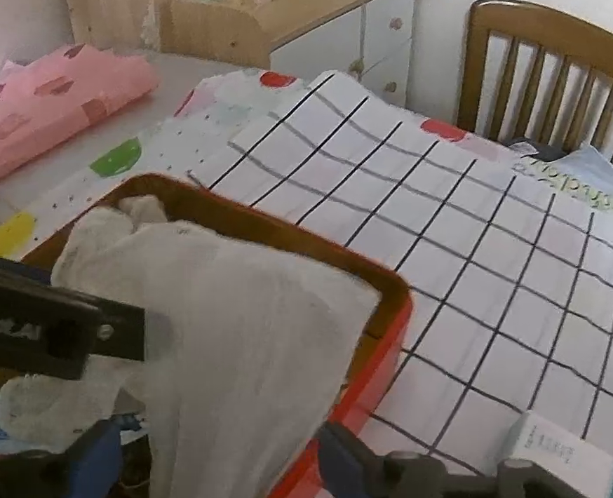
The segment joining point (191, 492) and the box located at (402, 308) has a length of 12.5 centimeters.
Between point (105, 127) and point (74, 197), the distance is 11.4 centimeters.
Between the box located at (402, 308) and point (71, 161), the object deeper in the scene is point (71, 161).
